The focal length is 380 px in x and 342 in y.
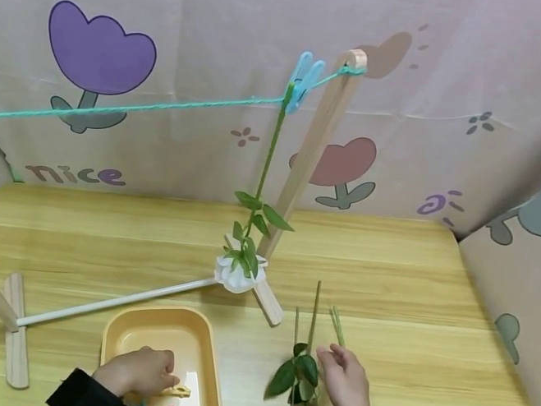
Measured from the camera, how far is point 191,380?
1.774 feet

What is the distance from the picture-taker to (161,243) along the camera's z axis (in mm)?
717

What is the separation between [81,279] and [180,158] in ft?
1.005

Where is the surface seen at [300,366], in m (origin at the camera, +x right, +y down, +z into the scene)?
(0.048, 0.285, 0.594)

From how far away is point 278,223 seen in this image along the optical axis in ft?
1.599

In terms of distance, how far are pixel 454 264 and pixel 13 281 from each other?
0.846m

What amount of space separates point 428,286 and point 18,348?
28.94 inches

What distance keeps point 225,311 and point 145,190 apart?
33.7 cm

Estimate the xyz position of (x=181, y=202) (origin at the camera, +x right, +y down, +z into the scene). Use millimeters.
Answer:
(-195, -2, 813)

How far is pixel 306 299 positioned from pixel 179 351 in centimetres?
25.6

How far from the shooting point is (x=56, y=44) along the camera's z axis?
19.01 inches

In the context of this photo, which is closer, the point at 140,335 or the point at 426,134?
the point at 140,335

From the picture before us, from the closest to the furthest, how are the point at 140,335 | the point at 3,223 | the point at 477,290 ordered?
the point at 140,335 < the point at 3,223 < the point at 477,290

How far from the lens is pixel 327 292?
71.4cm

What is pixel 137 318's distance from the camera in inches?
21.43

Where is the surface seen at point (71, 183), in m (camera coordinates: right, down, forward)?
(-0.424, -0.050, 0.748)

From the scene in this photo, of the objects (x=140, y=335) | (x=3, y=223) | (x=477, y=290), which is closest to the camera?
(x=140, y=335)

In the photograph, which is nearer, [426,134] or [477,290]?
[426,134]

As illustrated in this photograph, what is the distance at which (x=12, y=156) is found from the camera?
0.665 m

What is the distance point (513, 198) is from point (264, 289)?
497mm

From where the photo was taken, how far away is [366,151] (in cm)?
72.3

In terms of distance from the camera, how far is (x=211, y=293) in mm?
664
